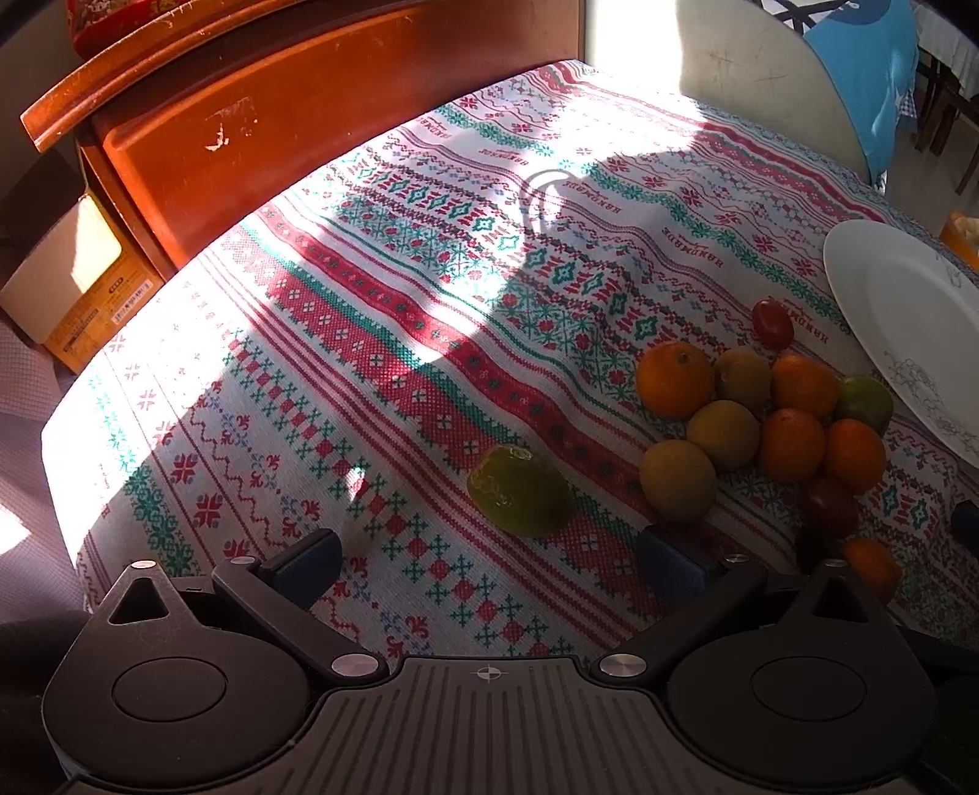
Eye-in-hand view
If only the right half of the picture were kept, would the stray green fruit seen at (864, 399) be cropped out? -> no
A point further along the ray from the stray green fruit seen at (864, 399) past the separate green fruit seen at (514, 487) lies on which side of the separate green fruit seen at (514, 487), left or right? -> left
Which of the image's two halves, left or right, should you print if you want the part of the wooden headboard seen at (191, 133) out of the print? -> right
